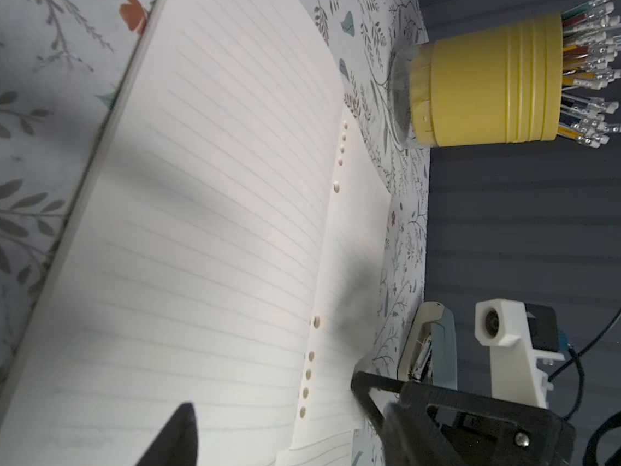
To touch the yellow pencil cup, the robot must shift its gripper 18.8 cm right, 3.9 cm up and 31.1 cm forward.
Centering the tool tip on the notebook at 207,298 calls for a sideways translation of 3.3 cm left.
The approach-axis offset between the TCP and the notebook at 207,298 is 5.8 cm.
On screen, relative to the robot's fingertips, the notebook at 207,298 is higher.
